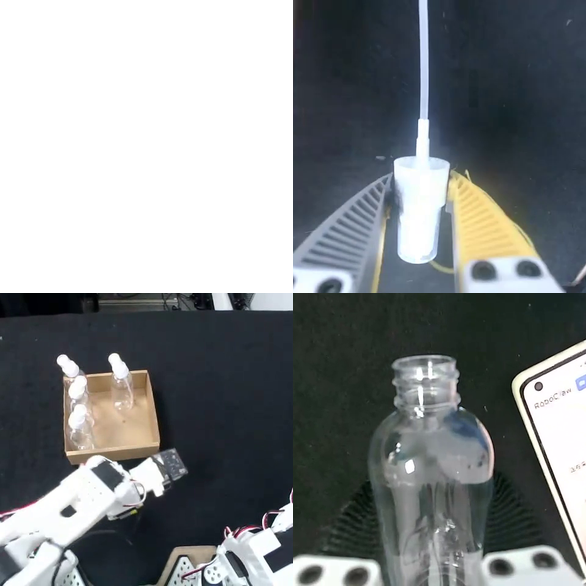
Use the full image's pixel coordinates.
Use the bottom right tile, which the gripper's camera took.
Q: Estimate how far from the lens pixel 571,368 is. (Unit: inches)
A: 5.9 inches
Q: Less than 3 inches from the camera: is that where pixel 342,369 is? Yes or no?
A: No
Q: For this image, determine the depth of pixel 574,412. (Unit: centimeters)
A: 15.6 centimeters
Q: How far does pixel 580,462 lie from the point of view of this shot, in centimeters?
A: 16.5 centimeters
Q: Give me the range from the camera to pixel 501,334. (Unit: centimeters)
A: 14.5 centimeters
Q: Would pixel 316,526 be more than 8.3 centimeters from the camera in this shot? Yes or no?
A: Yes
